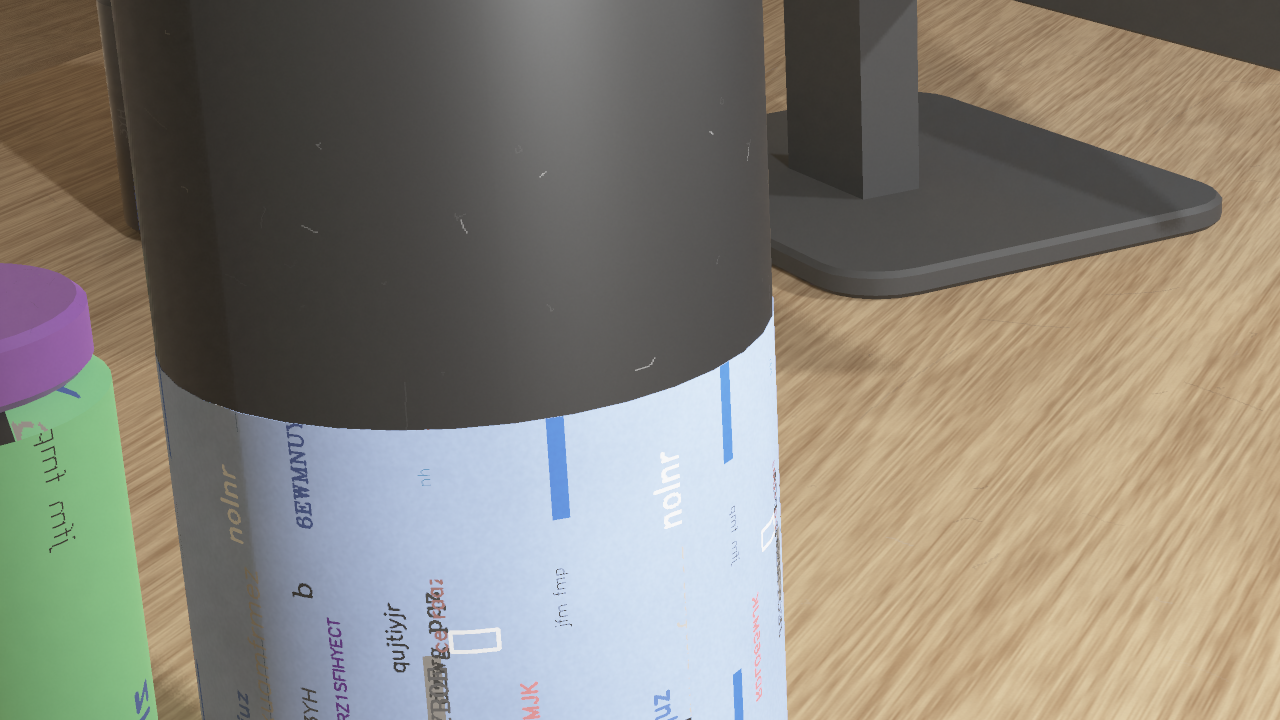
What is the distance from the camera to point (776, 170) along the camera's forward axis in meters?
0.94

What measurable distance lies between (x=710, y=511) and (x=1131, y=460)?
37.7 centimetres

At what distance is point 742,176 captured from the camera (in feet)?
1.04

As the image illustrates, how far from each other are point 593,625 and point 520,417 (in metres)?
0.03

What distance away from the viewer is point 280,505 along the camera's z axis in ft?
1.03

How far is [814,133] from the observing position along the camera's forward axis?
92.2 cm

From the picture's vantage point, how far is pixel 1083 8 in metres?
0.80

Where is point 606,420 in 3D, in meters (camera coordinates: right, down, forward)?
(-0.004, 0.008, 0.307)

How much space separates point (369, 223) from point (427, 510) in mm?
39

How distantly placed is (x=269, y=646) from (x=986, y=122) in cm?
71.4

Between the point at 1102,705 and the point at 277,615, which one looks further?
the point at 1102,705

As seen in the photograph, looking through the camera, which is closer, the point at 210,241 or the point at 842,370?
the point at 210,241

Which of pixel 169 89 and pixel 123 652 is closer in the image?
pixel 169 89

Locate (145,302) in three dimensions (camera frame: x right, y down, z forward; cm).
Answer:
(-17.7, -2.1, 85.9)

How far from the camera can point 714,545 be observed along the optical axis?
0.33m

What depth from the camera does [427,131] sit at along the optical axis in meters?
0.29

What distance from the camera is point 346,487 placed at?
307mm

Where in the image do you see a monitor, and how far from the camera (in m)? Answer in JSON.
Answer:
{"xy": [969, 159], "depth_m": 0.944}
